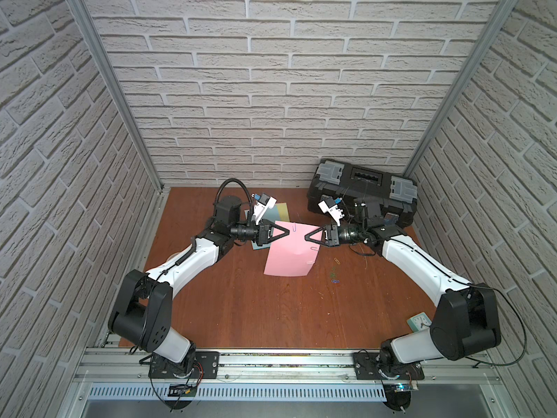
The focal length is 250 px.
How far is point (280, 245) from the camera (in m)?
0.76
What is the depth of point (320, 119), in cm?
100.7
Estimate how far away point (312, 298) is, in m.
0.89
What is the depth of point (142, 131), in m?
1.04
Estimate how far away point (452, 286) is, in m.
0.46
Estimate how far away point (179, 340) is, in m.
0.61
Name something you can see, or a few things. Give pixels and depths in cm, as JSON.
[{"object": "aluminium front rail frame", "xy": [328, 366], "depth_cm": 76.8}]
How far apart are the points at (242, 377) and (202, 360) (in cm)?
12.9
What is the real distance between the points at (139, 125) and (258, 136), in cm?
48.2
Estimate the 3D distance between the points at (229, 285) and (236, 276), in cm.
4.4
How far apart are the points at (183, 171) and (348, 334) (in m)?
0.97
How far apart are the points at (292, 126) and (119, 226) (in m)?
0.77
